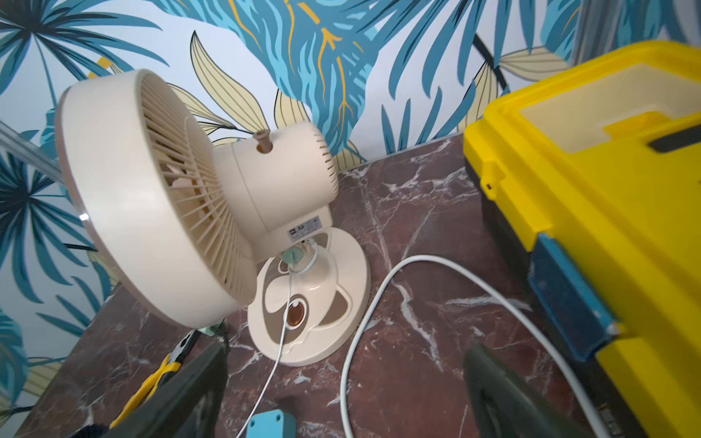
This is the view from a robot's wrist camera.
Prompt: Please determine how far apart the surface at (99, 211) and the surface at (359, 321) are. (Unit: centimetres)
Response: ~30 cm.

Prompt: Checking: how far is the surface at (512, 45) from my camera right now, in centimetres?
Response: ~43 cm.

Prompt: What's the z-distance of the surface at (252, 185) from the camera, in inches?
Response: ~10 in.

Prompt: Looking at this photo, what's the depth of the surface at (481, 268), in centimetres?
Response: ~33 cm.

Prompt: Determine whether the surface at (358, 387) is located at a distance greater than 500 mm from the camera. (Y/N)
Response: N.

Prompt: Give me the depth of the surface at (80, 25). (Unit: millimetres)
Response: ~447 mm.

